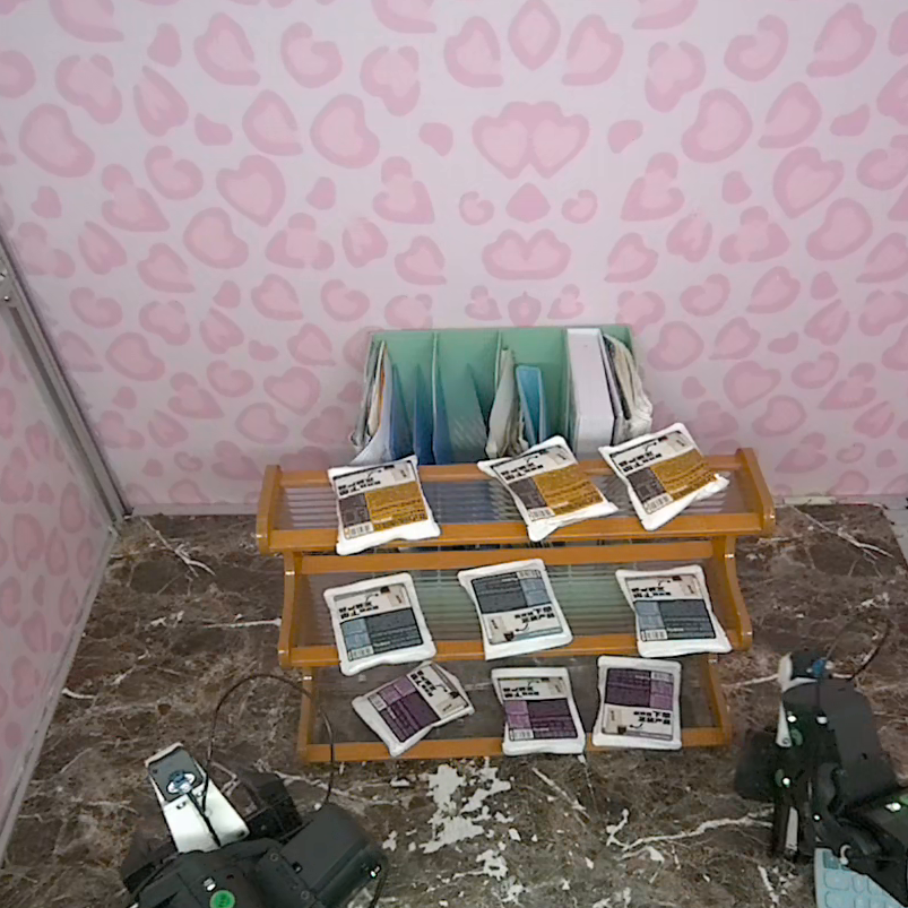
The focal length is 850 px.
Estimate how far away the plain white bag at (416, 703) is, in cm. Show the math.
Edges: (373, 727), (458, 679)
Actual size: about 11.4 cm
Apparent size = sqrt((458 - 373)^2 + (727 - 679)^2) = 98 px
Depth = focal length * actual size / apparent size = 850 * 11.4 / 98 = 98.9 cm
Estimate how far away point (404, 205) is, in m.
0.95
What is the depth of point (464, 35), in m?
0.83
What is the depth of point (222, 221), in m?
0.95
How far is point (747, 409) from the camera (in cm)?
115.8
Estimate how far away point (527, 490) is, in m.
0.81
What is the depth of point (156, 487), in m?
1.25
